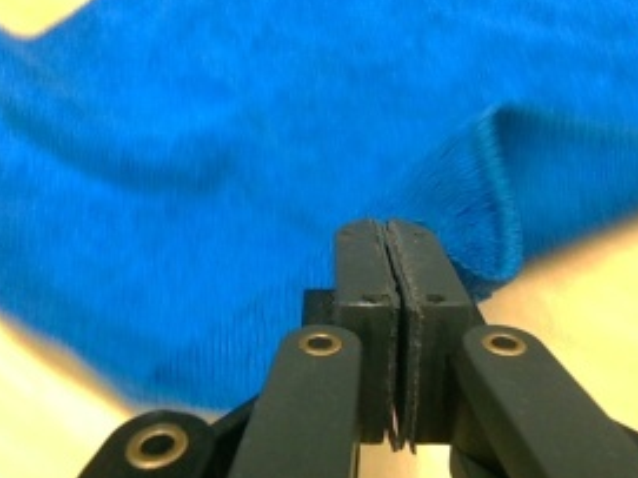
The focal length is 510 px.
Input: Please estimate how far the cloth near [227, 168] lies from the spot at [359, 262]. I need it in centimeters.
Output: 11 cm
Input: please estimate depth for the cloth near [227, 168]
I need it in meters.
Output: 0.19 m
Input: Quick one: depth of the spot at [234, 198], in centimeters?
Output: 18 cm
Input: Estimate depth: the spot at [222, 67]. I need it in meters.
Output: 0.22 m
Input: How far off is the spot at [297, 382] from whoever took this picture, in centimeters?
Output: 6 cm
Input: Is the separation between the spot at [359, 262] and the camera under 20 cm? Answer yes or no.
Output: yes
